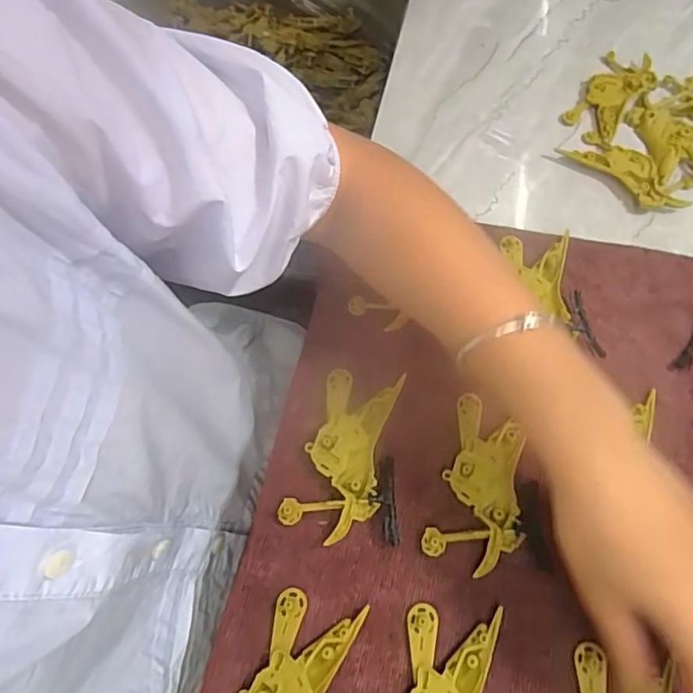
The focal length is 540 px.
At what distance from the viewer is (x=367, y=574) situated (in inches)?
12.43

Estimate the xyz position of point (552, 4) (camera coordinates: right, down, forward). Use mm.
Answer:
(196, -325, 478)

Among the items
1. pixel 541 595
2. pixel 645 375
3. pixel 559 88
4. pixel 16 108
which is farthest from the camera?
pixel 559 88

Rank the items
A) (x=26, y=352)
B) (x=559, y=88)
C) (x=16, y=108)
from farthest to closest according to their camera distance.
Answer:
(x=559, y=88) → (x=26, y=352) → (x=16, y=108)

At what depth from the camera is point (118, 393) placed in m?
0.249

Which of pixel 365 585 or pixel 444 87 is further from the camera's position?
pixel 444 87

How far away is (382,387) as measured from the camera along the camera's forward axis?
350 millimetres

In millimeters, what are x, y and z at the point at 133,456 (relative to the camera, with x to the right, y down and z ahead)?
(-96, 50, 266)

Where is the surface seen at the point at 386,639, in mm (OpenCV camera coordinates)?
(23, 157, 304)

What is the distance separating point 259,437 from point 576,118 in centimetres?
36.2

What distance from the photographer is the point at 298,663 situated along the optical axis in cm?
29.7

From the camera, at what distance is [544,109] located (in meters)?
0.438

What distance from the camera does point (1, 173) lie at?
0.609 feet

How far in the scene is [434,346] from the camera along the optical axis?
353mm

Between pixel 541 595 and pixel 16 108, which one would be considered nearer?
pixel 16 108

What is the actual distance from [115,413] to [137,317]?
1.82 inches

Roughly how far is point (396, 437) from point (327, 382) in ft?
0.189

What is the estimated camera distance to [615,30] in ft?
1.521

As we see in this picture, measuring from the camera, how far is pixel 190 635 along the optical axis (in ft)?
1.152

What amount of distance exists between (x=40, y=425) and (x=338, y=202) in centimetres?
16.4

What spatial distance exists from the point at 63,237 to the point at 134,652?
0.224m

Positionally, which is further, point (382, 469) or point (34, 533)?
point (382, 469)

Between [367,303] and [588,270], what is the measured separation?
160 millimetres
